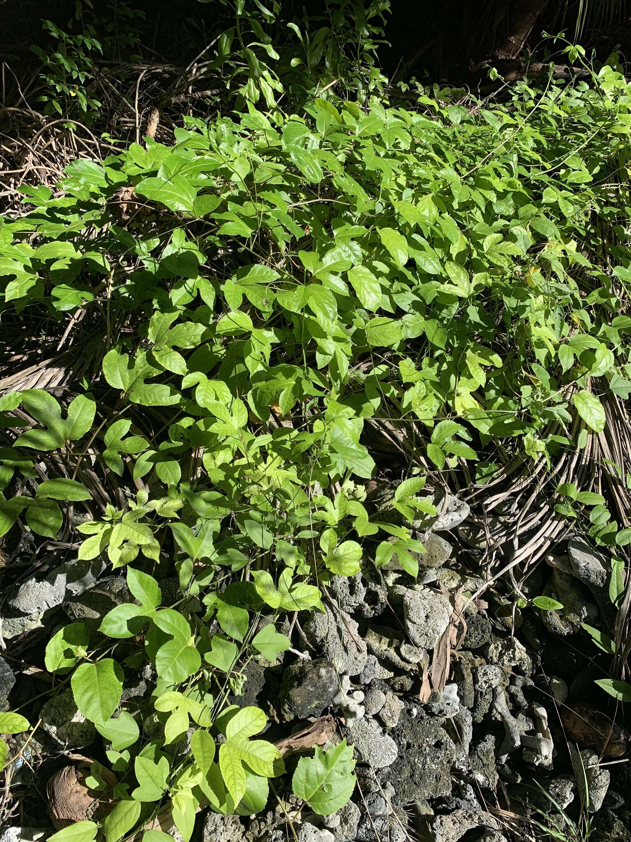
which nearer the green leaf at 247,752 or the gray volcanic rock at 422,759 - the green leaf
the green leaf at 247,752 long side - 5.6 inches
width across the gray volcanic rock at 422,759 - 4.5 inches
